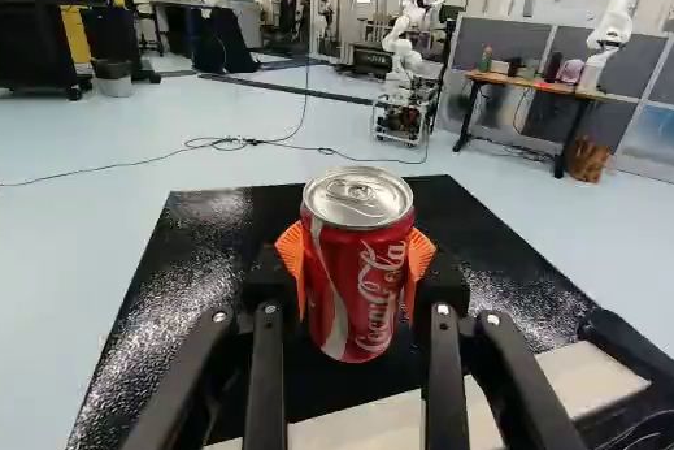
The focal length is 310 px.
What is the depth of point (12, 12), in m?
2.673
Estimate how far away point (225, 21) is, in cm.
480.2
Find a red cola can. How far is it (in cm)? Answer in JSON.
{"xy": [356, 208], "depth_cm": 14.8}
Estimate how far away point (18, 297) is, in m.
1.104
